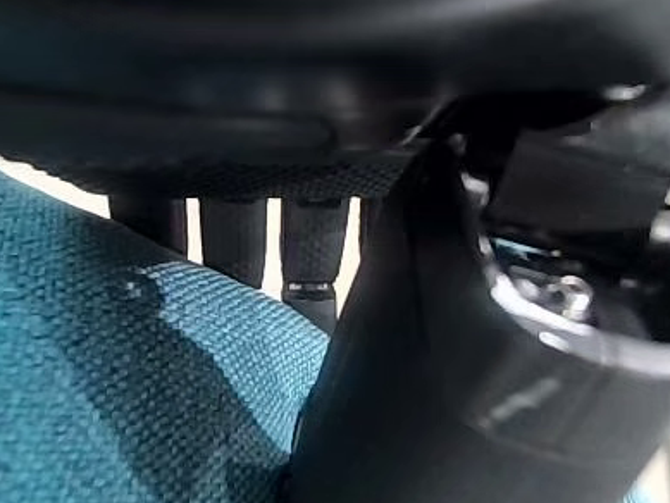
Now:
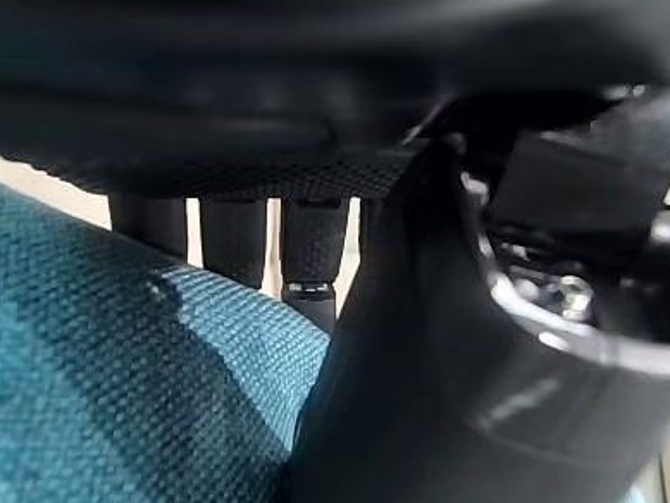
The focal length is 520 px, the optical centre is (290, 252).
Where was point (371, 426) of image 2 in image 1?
on the gripper
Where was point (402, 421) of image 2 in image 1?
on the gripper
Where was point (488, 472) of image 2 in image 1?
on the gripper
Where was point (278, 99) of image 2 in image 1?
on the gripper
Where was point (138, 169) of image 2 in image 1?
on the gripper
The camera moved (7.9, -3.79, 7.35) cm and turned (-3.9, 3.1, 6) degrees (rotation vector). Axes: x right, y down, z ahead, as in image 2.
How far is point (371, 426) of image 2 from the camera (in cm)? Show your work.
Match in image 1: it moves with the camera, so can't triangulate
Estimated depth: about 7.2 cm
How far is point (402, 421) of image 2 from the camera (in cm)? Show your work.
Match in image 1: it moves with the camera, so can't triangulate
Estimated depth: about 6.8 cm
